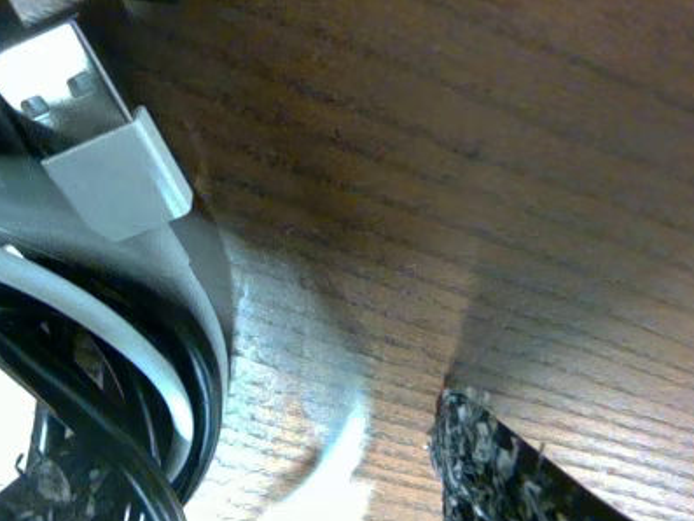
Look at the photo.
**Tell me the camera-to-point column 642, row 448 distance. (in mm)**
114

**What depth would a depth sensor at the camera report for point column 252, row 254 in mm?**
80

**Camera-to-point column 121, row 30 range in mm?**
63

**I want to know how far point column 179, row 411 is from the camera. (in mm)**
82

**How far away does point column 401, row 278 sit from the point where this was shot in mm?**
86

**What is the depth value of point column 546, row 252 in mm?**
88

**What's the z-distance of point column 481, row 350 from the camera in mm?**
96

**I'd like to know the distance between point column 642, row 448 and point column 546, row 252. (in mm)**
51

